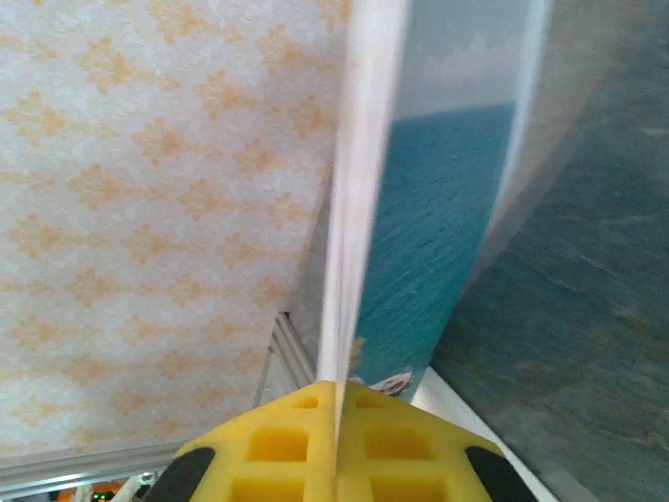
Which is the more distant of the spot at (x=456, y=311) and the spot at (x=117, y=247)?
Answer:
The spot at (x=117, y=247).
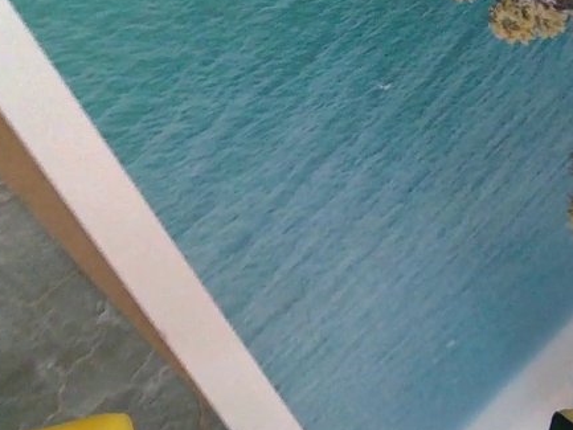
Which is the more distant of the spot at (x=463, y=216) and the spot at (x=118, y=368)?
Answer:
The spot at (x=463, y=216).
